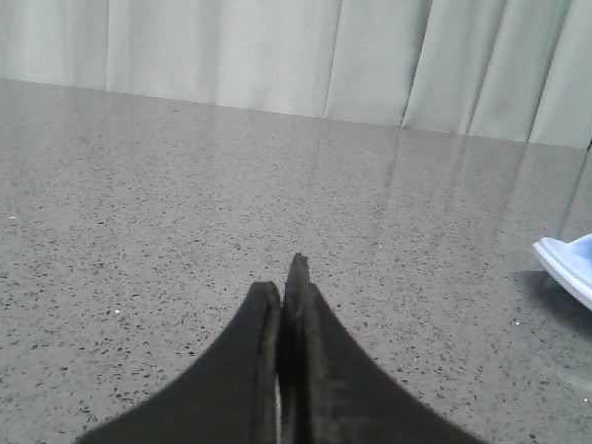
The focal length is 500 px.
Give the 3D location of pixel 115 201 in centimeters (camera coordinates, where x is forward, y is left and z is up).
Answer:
(37.9, 13.8, 1.6)

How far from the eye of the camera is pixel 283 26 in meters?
0.680

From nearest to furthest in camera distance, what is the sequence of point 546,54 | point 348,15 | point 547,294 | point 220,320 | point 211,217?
point 220,320
point 547,294
point 211,217
point 348,15
point 546,54

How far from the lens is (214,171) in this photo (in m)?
0.469

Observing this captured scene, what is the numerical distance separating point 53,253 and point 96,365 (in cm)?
10.8

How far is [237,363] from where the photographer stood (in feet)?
0.266

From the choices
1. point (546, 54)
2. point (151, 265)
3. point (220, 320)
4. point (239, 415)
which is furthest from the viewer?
point (546, 54)

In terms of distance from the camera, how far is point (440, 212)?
17.66 inches

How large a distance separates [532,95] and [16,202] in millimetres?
692

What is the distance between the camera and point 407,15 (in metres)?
0.674

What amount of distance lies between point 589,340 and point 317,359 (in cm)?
26.8

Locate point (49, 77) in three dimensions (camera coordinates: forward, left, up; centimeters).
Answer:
(70.2, 35.1, 20.6)

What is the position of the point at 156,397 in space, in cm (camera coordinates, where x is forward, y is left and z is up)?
(6.9, 1.9, -2.4)

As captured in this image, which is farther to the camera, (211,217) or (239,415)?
(211,217)

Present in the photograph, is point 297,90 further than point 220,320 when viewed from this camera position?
Yes

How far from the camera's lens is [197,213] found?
37.9 cm

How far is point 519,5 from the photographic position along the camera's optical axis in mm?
678

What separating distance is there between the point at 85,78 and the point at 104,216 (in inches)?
17.17

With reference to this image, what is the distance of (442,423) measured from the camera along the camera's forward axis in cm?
6.8

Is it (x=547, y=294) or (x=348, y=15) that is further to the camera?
(x=348, y=15)

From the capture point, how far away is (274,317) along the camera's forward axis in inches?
4.19

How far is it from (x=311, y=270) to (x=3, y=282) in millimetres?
175

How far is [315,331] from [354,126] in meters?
0.652
